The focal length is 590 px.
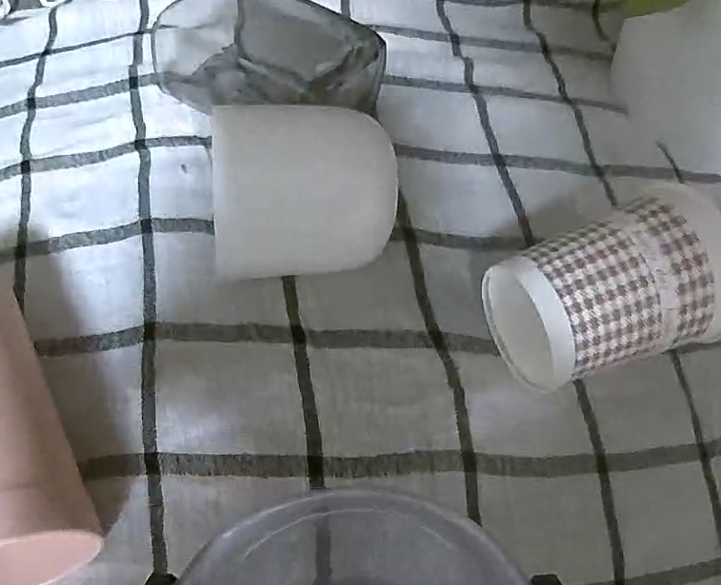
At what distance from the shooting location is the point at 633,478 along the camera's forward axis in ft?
0.741

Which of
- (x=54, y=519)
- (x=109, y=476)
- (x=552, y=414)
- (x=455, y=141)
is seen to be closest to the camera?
(x=54, y=519)

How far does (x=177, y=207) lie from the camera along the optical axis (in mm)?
261

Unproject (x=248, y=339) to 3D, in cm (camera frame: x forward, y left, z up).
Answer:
(23.2, 4.5, -1.8)

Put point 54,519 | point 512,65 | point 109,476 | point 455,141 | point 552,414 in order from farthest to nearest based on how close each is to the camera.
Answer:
point 512,65 → point 455,141 → point 552,414 → point 109,476 → point 54,519

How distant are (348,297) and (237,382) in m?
0.059

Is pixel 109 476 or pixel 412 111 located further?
pixel 412 111

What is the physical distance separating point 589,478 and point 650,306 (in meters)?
0.077

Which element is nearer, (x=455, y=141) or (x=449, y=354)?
(x=449, y=354)

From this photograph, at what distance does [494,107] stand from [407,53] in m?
0.062

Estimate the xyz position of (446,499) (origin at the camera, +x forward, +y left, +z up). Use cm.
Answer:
(21.1, -3.3, -7.8)

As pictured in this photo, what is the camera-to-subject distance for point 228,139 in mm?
195

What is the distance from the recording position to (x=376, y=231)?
221 mm

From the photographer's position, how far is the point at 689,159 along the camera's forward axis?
1.101 feet

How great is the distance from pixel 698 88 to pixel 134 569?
375mm

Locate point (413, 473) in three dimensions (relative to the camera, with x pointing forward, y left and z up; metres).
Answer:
(0.215, -0.021, -0.068)

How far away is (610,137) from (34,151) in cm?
32.5

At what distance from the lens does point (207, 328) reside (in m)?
0.232

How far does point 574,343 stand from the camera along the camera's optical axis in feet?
0.659

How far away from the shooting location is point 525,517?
21.2cm

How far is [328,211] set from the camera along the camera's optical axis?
0.684 feet

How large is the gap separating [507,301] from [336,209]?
7.5 centimetres

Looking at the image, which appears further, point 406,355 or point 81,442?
point 406,355
